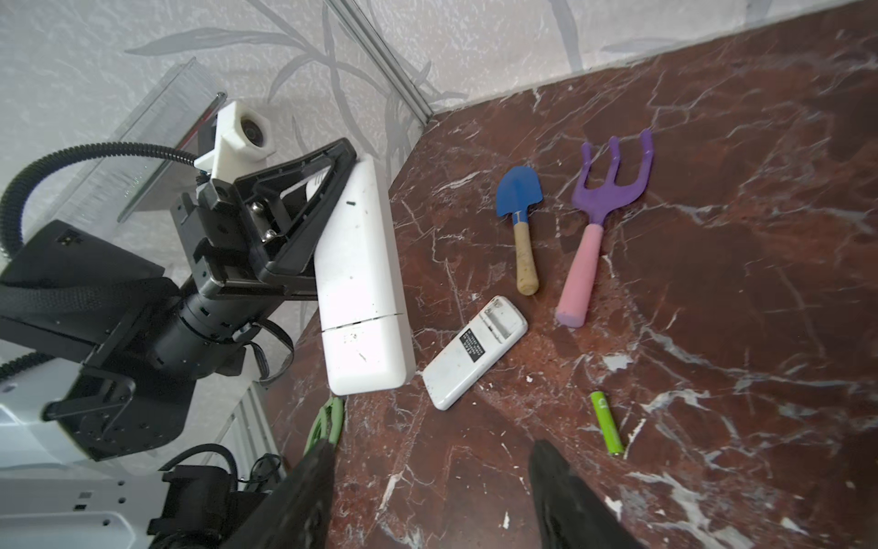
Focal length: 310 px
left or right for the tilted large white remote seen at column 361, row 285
Left, that's it.
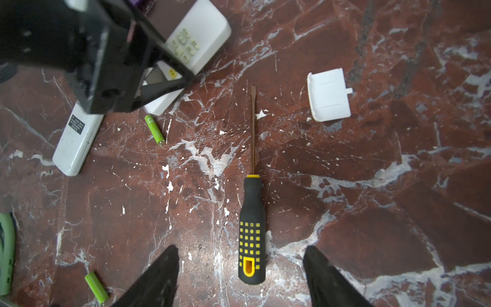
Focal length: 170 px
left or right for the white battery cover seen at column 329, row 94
Right, that's it.
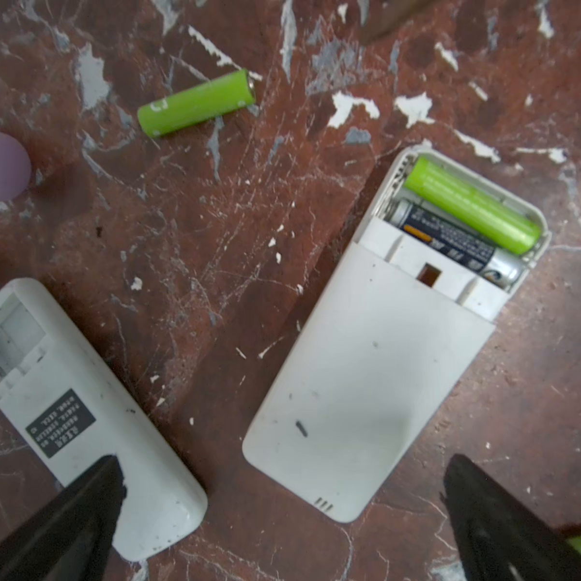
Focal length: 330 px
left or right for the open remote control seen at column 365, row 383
Right, that's it.
